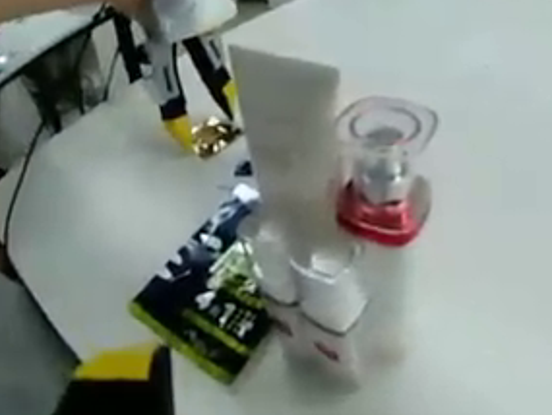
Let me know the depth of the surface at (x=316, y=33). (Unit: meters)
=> around 0.664 meters
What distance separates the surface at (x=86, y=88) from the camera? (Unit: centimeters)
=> around 196.4 centimeters
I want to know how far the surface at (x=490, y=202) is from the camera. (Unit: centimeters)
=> around 31.9 centimeters
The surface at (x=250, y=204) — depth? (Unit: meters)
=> around 0.371 meters
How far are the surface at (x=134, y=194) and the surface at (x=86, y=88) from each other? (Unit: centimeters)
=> around 188.4 centimeters
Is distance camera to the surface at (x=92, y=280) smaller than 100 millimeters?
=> no
